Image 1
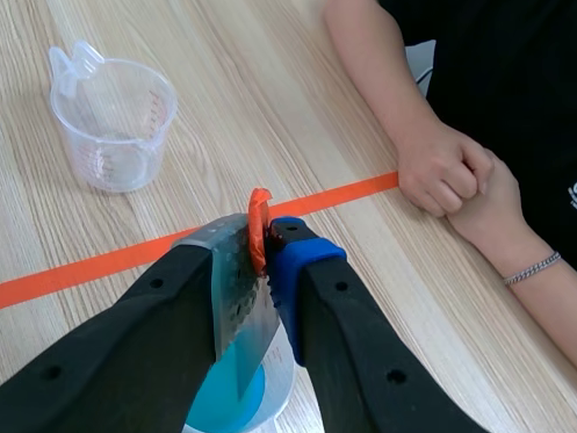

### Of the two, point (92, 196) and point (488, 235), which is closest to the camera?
Point (92, 196), it seems.

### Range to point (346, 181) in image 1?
Roughly 514 millimetres.

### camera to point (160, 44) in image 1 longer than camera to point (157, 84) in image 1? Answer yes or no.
yes

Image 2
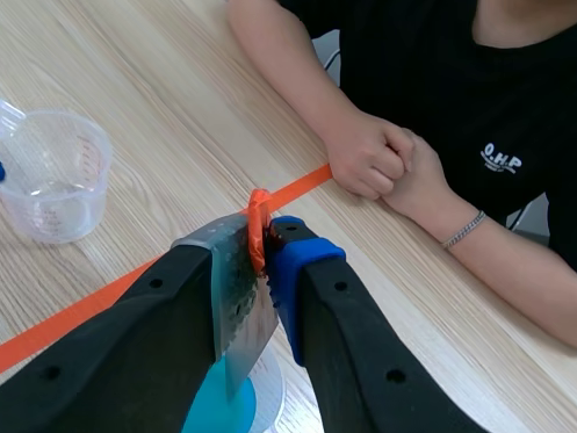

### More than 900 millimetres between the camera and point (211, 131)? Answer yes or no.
no

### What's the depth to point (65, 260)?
409 millimetres.

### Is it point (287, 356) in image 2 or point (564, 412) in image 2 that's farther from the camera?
Point (564, 412) in image 2 is further.

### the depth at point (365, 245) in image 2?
Point (365, 245) in image 2 sits about 528 millimetres away.

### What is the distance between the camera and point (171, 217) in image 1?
423 millimetres from the camera.

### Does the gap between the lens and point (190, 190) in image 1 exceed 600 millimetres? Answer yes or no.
no

